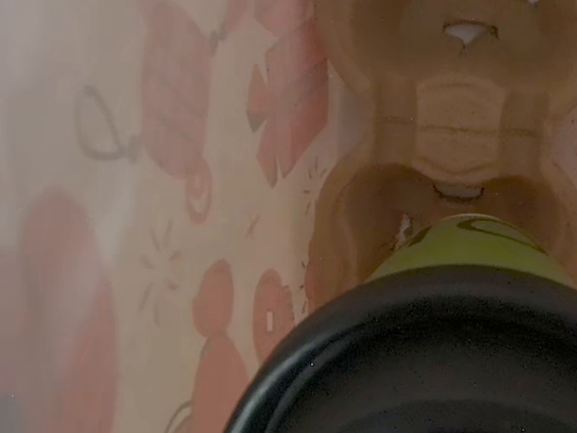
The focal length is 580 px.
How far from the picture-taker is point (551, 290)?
8.0 cm

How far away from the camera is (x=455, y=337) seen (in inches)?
3.20

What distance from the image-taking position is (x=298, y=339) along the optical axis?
0.300 feet

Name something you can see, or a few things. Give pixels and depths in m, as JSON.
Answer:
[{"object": "held cup", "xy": [462, 375], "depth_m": 0.075}]

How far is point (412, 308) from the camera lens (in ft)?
0.279
